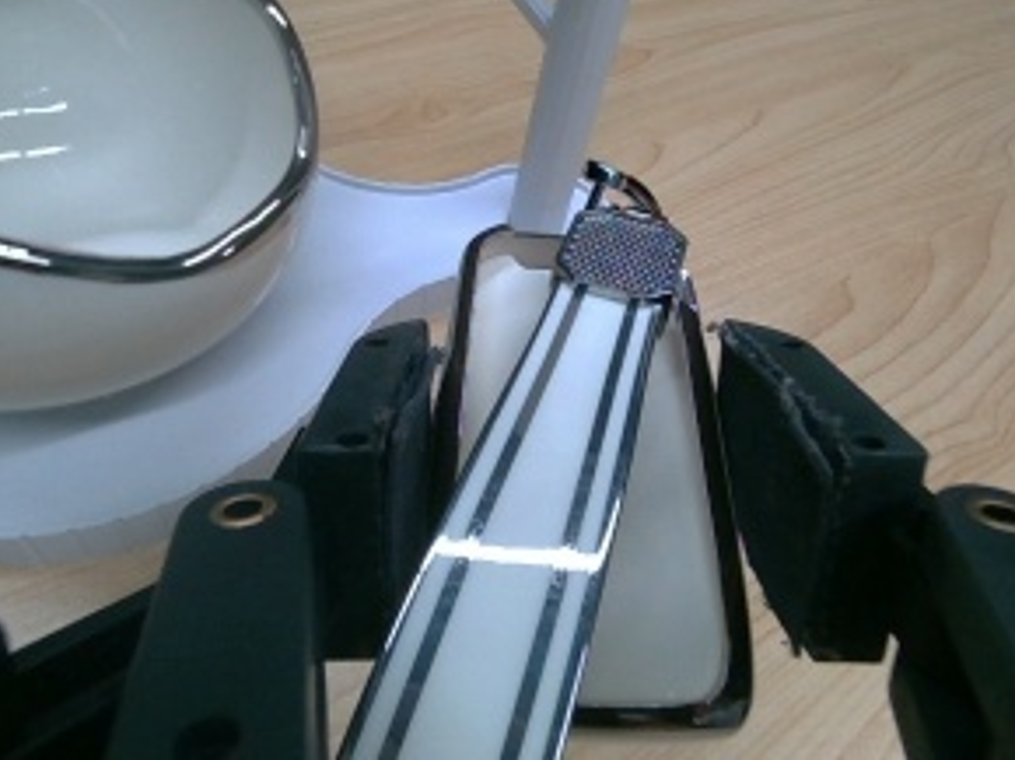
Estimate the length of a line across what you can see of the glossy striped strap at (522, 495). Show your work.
Actual span ≈ 1.6 cm
Edges: (462, 470), (611, 533)
Span in pixels = √((611 - 462)² + (533 - 470)²) = 162 px
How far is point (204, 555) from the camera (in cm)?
6.2
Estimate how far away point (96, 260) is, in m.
0.15
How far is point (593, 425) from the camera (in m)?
0.08
